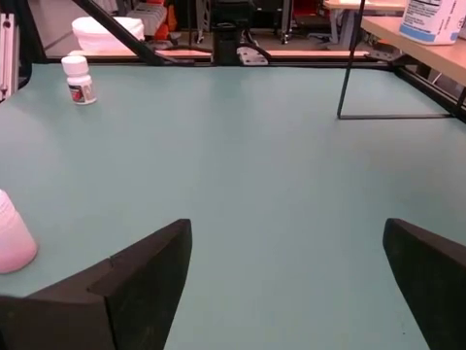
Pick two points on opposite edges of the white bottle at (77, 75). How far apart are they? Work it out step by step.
Physical span ≈ 7.2 cm
Edges: (72, 55), (85, 104)
Apparent span = √((85 - 72)² + (104 - 55)²) = 51 px
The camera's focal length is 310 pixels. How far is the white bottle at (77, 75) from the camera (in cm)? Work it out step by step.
Depth = focal length × physical span / apparent span = 310 × 7.2 / 51 = 43.8 cm
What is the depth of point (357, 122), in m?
0.478
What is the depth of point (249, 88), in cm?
55.8
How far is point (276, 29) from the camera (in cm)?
397.0
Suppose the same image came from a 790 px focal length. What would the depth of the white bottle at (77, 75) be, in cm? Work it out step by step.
Depth = focal length × physical span / apparent span = 790 × 7.2 / 51 = 111.5 cm
